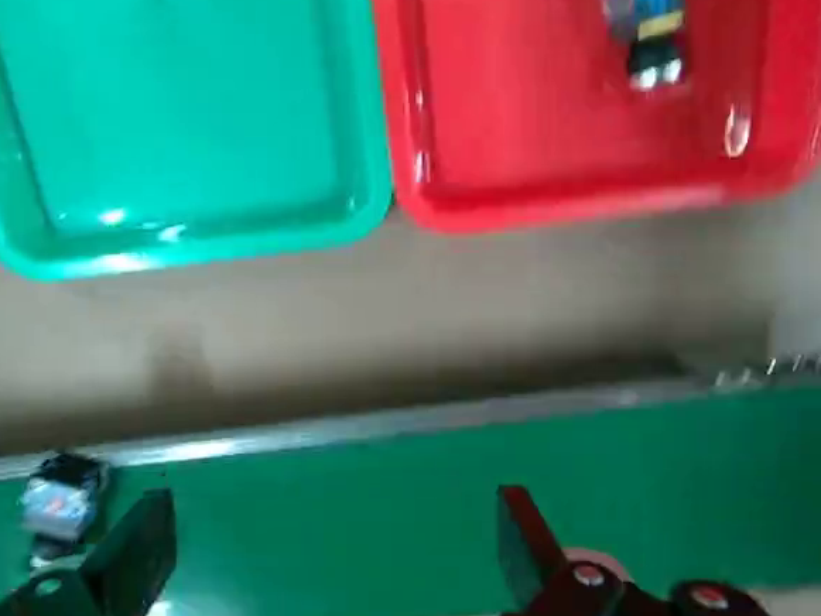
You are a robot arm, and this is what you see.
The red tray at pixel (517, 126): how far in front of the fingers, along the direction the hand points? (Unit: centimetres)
21.2 centimetres
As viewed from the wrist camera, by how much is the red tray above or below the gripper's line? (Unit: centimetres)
14.1 centimetres up
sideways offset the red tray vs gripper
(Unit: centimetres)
10.2 centimetres to the right
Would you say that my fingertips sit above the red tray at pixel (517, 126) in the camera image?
no
